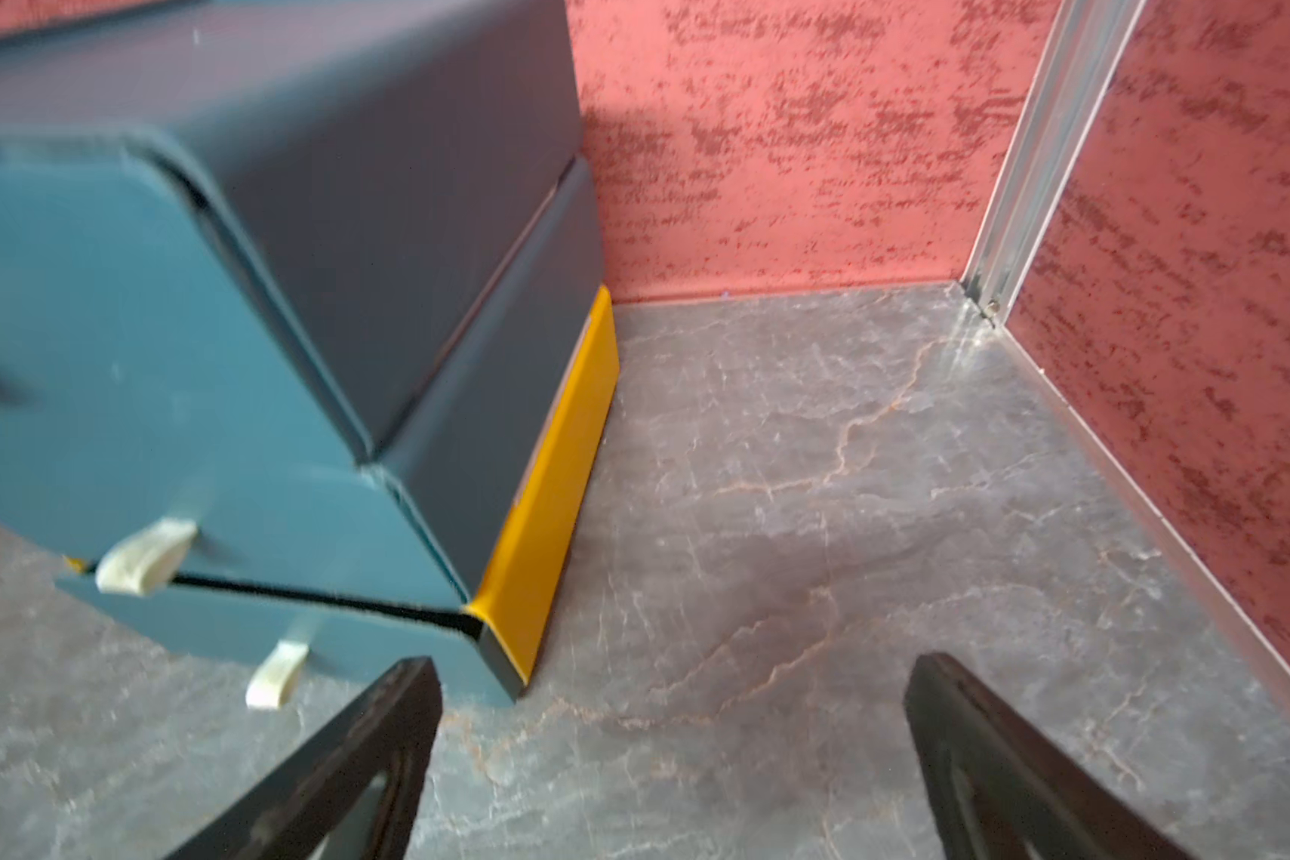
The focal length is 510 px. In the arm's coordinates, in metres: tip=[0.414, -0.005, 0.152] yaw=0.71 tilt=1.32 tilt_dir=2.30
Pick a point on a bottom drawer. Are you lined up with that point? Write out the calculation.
Bottom drawer: at (203, 619)
Spot straight below the gripper: (695, 856)
Error right in the picture ≈ -0.202 m
Error up in the picture ≈ 0.063 m
Picture right, in the arm's axes = (cos(yaw), sin(yaw)) = (cos(0.71), sin(0.71)) = (0.758, 0.652)
Picture up, in the arm's axes = (-sin(yaw), cos(yaw)) = (-0.652, 0.758)
Move = error right × picture right + error up × picture up = -0.202 × (0.758, 0.652) + 0.063 × (-0.652, 0.758) = (-0.194, -0.084) m
New position = tip + move = (0.414, -0.005) + (-0.194, -0.084) = (0.220, -0.089) m
Length of the move = √((-0.194)² + (-0.084)²) = 0.211 m
Lined up (within 0.02 m)? 0.211 ≥ 0.02, so no
